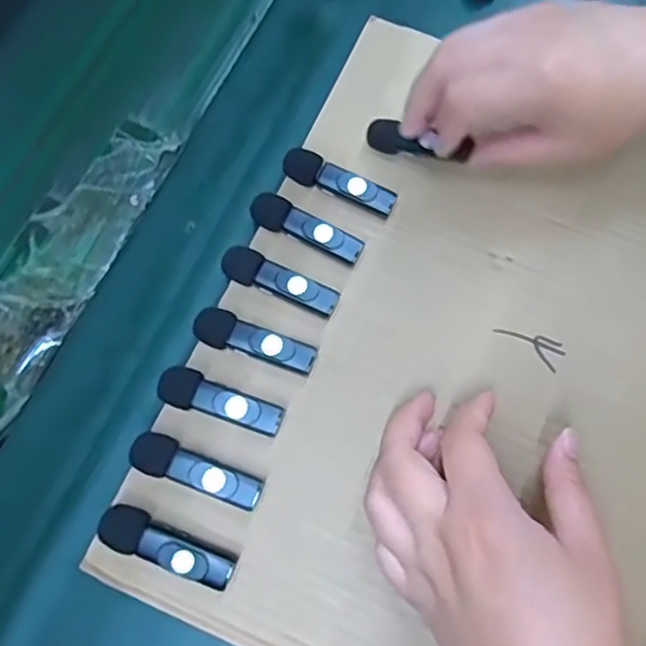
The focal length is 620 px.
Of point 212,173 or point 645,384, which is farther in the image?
point 212,173

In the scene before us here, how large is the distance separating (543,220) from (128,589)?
0.28 meters

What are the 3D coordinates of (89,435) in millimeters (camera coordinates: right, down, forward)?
(-119, 56, 340)

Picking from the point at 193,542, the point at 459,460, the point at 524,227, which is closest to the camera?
the point at 459,460

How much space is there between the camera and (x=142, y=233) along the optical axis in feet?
1.21

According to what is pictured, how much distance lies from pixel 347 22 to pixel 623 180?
0.645ft

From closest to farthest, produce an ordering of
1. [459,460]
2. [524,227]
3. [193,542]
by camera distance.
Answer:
[459,460] < [193,542] < [524,227]

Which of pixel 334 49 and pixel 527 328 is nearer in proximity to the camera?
pixel 527 328

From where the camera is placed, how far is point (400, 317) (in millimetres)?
339

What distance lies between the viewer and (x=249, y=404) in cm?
31.9

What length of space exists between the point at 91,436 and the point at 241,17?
0.906 feet

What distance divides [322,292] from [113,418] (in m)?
0.12

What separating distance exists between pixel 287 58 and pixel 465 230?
0.511ft

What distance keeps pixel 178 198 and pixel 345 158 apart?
10.0 cm

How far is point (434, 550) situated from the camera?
274mm

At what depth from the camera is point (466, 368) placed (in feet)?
1.09

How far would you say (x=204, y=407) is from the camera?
0.32 meters

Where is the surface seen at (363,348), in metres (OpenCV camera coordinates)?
(0.022, 0.013, 0.336)

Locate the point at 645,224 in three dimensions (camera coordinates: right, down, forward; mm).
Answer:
(186, -56, 340)

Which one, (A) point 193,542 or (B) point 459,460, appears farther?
(A) point 193,542

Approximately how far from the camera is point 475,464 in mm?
273

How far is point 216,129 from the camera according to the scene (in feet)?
1.23

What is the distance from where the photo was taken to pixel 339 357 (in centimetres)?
33.4
